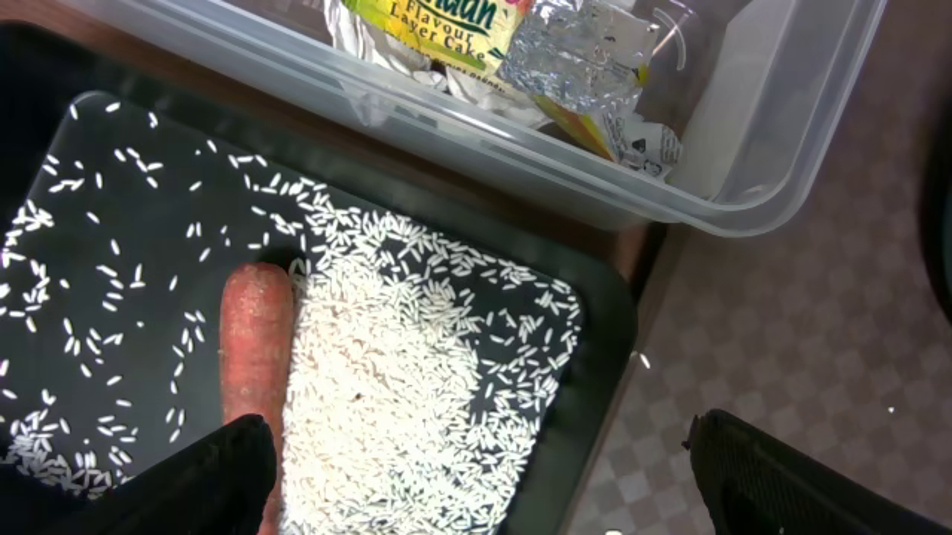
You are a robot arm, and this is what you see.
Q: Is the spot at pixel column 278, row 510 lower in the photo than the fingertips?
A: Yep
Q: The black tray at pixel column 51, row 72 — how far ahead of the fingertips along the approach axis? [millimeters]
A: About 149 millimeters
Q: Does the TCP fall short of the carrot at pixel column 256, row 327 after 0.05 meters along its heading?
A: Yep
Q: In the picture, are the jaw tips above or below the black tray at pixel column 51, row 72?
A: Below
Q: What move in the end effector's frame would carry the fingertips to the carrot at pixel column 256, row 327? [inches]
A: Left: 3.3 inches, then down: 1.2 inches, then forward: 3.4 inches
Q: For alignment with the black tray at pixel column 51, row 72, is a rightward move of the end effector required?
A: Nope
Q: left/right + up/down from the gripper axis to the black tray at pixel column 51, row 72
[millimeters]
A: Left: 183 millimeters, then up: 58 millimeters
